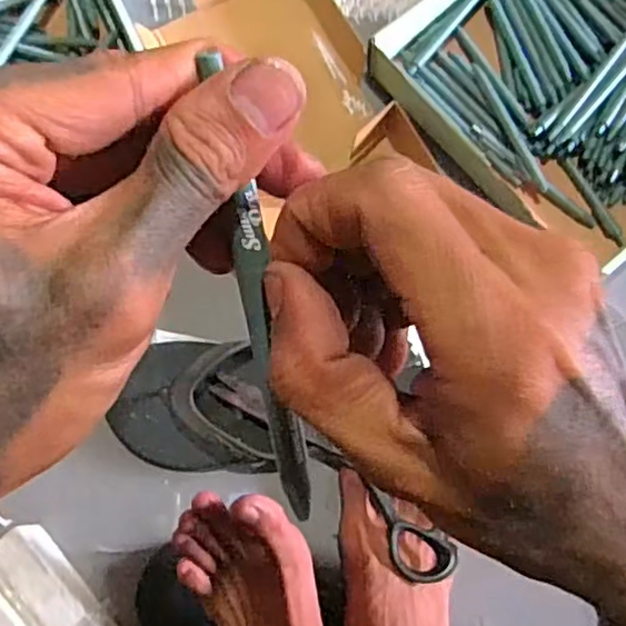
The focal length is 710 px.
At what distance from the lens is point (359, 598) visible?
519mm

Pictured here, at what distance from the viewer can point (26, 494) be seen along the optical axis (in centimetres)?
61.0

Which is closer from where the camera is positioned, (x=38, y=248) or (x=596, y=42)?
(x=38, y=248)

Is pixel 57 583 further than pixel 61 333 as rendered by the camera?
Yes

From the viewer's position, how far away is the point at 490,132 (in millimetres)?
650

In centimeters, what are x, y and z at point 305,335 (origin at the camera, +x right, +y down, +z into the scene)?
(-0.1, 0.5, 17.6)

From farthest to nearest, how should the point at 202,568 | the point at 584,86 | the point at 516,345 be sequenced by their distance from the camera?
the point at 584,86
the point at 202,568
the point at 516,345

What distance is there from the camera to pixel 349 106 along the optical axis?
0.684 m

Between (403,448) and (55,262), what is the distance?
0.091 metres

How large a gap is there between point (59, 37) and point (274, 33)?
0.205 m

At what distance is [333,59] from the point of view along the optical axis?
690 millimetres

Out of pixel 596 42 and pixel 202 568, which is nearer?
pixel 202 568

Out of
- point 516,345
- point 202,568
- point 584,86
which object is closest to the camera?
point 516,345

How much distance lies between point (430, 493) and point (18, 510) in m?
0.524

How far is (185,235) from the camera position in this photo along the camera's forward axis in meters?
0.161

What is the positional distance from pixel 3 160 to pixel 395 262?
84 mm

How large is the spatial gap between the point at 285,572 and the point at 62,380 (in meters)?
0.390

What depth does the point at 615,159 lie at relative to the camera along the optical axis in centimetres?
62.7

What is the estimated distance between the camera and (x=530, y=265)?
157mm

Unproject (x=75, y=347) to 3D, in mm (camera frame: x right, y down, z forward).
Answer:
(-48, 7, 148)

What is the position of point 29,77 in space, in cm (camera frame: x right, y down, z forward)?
(-5.8, -4.9, 14.9)

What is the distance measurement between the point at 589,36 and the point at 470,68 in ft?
0.383

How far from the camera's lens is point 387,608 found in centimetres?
50.7
